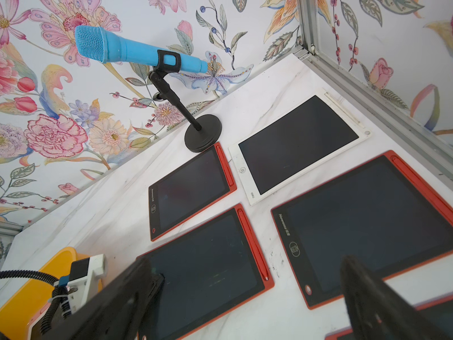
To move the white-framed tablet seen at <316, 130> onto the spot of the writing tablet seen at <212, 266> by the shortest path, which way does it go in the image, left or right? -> Left
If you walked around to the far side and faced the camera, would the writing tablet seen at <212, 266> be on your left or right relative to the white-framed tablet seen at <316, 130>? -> Right
